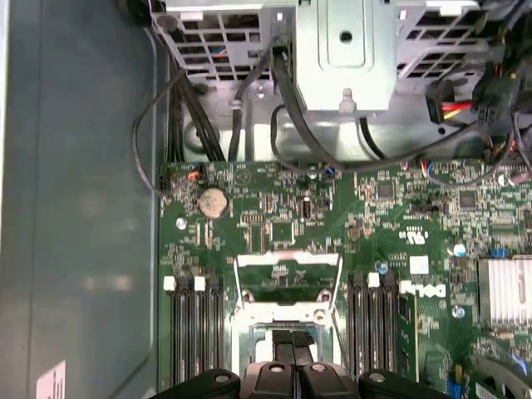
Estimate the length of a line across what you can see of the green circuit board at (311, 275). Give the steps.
Actual size ≈ 22.6 cm
Opposite edges: (159, 275), (477, 277)
Size in pixels = √((477 − 159)² + (277 − 275)²) = 318 px
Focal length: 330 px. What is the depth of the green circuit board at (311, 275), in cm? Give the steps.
Depth = focal length × actual size / size in pixels = 330 × 22.6 / 318 = 23.5 cm
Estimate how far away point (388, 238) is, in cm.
23.3
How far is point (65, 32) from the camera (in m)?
0.134
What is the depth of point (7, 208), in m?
0.105
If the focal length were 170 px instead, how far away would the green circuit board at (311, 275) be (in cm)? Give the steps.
Depth = focal length × actual size / size in pixels = 170 × 22.6 / 318 = 12.1 cm
